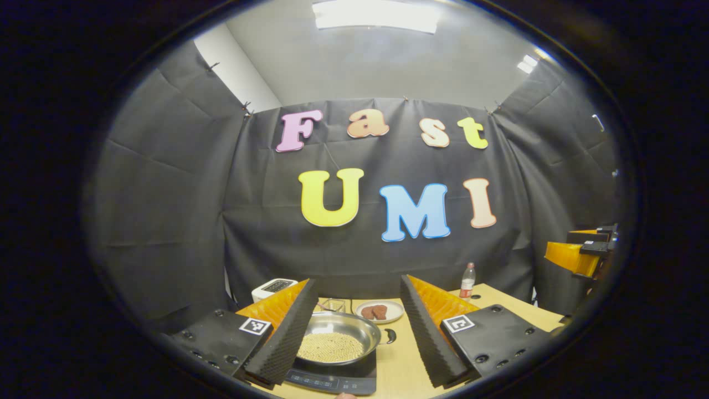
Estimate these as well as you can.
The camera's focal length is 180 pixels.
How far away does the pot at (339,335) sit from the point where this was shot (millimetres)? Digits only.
419

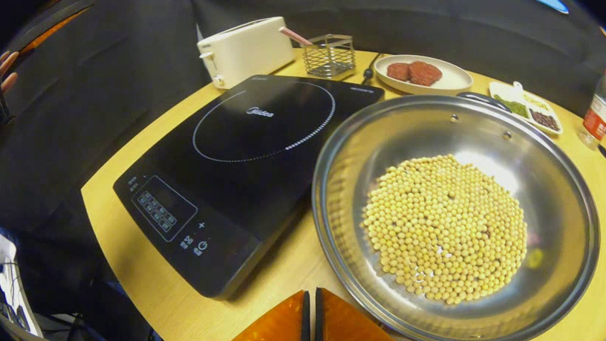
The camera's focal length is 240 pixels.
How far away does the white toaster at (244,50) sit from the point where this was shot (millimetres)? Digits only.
450

